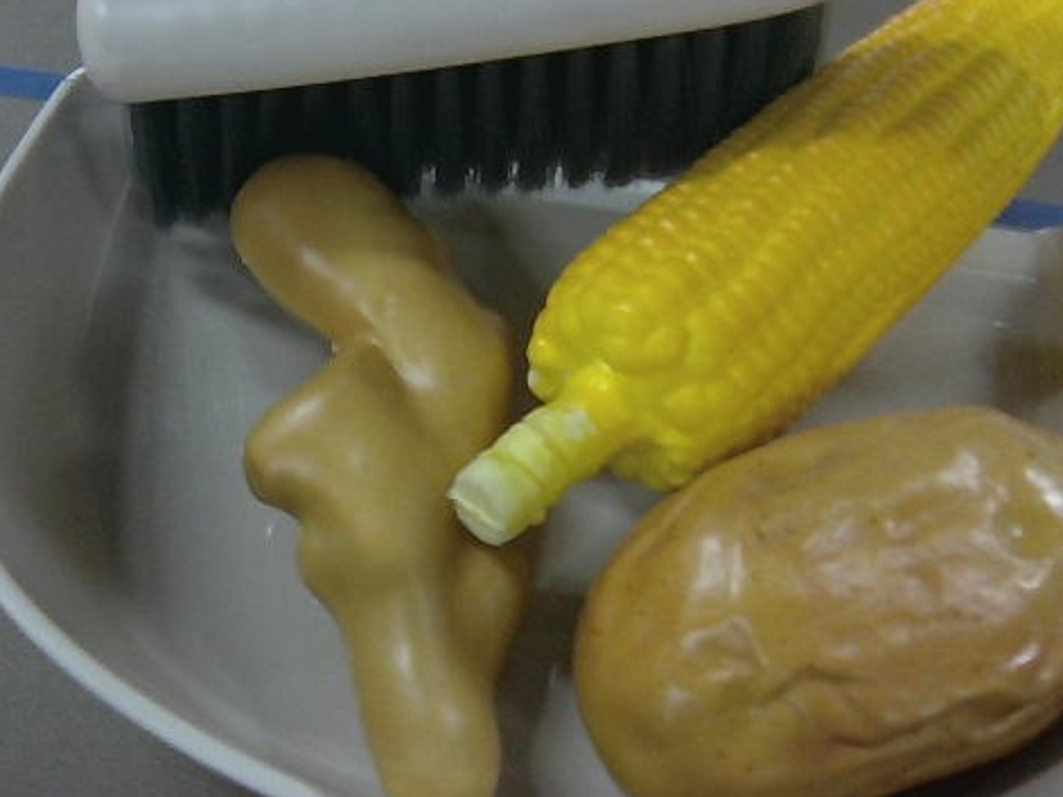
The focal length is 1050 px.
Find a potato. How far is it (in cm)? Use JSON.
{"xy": [870, 606], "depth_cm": 14.8}
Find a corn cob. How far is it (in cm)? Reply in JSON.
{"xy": [698, 326], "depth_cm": 17.4}
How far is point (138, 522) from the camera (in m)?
0.210
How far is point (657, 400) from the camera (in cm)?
17.5
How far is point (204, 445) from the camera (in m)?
0.220
